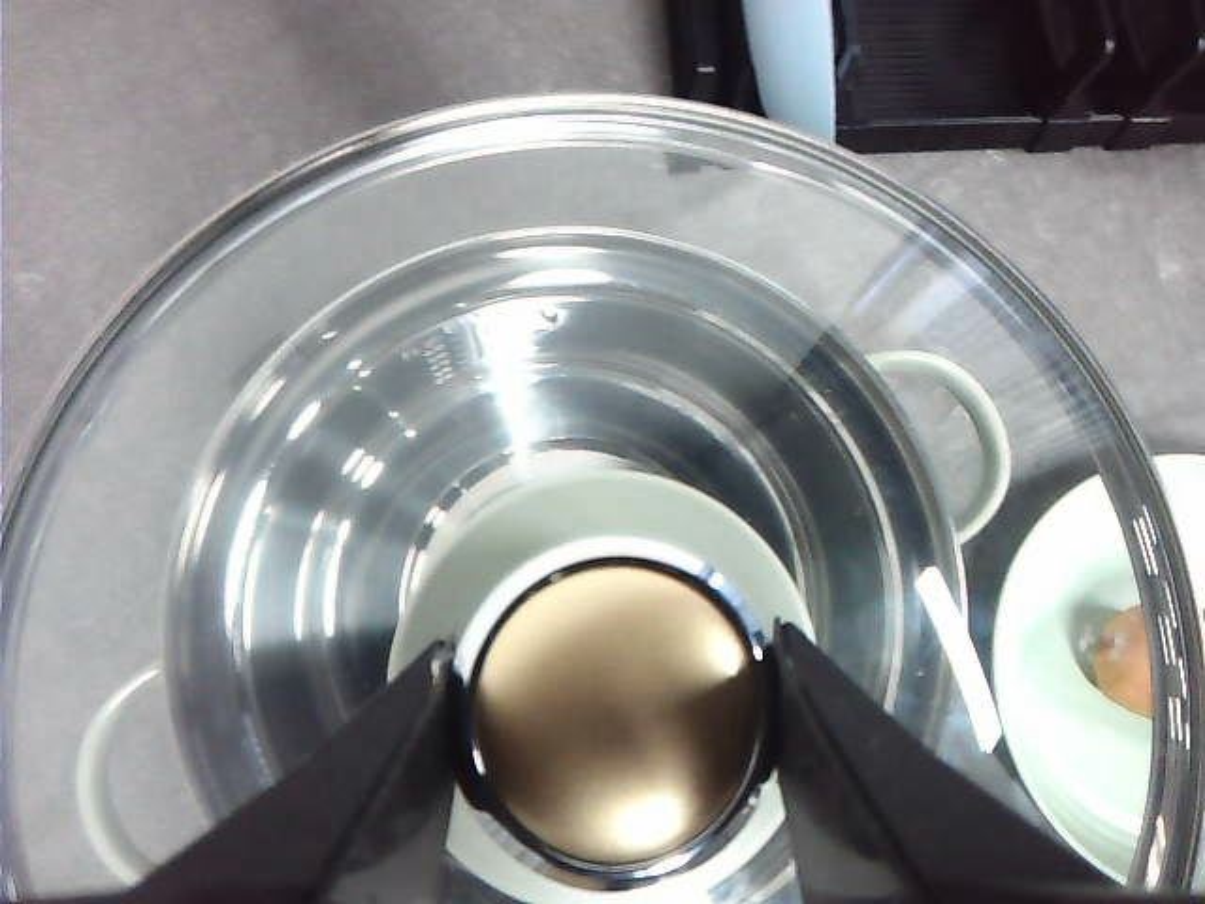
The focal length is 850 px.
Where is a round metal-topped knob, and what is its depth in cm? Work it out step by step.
Position in the image: (616, 688)
Edges: (618, 562), (618, 867)
Size in pixels = 867 - 562 = 305 px
Actual size: about 4.0 cm
Depth = focal length * actual size / size in pixels = 850 * 4.0 / 305 = 11.1 cm
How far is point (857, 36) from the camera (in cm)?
44.5
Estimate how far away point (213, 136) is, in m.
0.42
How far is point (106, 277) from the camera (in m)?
0.40
